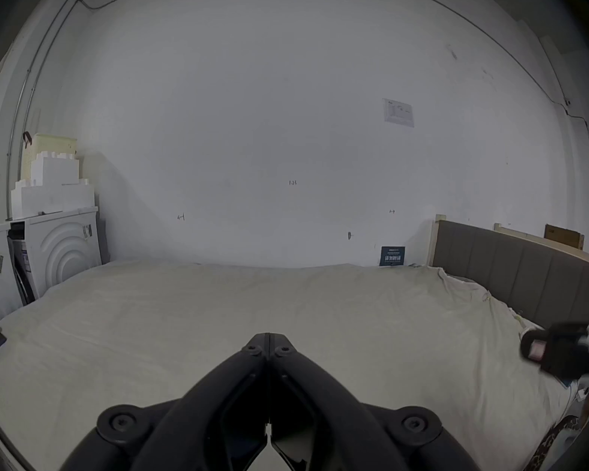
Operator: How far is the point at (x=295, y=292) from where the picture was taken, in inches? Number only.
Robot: 31.7
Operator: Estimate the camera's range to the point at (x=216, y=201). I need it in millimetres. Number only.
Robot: 1114
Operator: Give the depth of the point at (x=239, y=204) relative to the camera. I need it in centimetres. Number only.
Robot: 112.8
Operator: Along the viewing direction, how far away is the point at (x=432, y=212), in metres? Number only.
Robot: 1.232
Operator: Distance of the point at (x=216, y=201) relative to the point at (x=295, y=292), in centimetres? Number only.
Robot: 67.4
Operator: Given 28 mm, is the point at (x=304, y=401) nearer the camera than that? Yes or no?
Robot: no
